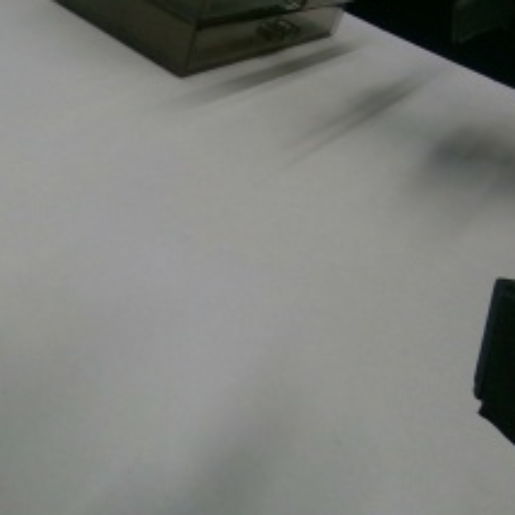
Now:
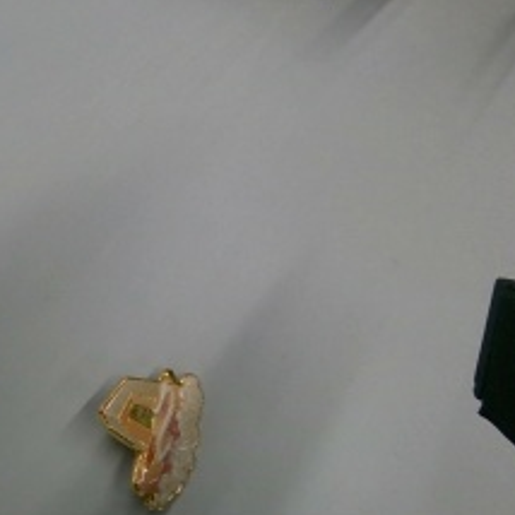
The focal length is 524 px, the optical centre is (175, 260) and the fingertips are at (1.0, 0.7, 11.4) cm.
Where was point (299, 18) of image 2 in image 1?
[160, 88]
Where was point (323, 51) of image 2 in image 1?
[173, 111]
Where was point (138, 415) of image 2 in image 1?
out of view
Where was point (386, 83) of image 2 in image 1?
[218, 136]
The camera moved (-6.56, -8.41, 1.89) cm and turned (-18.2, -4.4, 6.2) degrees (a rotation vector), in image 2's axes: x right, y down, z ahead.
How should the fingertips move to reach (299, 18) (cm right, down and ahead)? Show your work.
Same point in image 1: (160, 88)
Lens distortion: small
Corrected for the turn = (160, 88) rotated by (18.2, 4.4, -6.2) degrees = (170, -124)
Shift in y = -124 − 18 = -142 px
Pixels from centre = -124 − 260 = -384 px
Depth = (focal length × move down − pixels from centre × move ahead) ÷ shift = (524 × (-8.41) − (-384) × 1.89) ÷ (-142) = (-4406.84 − (-725.76)) ÷ (-142) = -3681.08 ÷ (-142) = 25.9 cm
Right of the camera ≈ 6.2 cm
Down from the camera ≈ -12.1 cm
From the fingertips = (right, down, depth) − fingertips = (6.2, -12.1, 25.9) − (1.0, 0.7, 11.4) = (5.2, -12.8, 14.5) cm
Is that point where the fingertips would close? no
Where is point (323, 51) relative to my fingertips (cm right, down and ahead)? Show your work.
Same point in image 1: (173, 111)
Lens distortion: small
Corrected for the turn = (173, 111) rotated by (18.2, 4.4, -6.2) degrees = (188, -96)
Shift in y = -96 − 51 = -147 px
Pixels from centre = -96 − 260 = -356 px
Depth = (focal length × move down − pixels from centre × move ahead) ÷ shift = (524 × (-8.41) − (-356) × 1.89) ÷ (-147) = (-4406.84 − (-672.84)) ÷ (-147) = -3734 ÷ (-147) = 25.4 cm
Right of the camera = (x − centre x) × depth ÷ focal length = (323 − 175) × 25.4 ÷ 524 = 7.2 cm
Down from the camera = (y − centre y) × depth ÷ focal length = (51 − 260) × 25.4 ÷ 524 = -10.1 cm
From the fingertips = (right, down, depth) − fingertips = (7.2, -10.1, 25.4) − (1.0, 0.7, 11.4) = (6.2, -10.8, 14.0) cm
Is that point where the fingertips would close? no
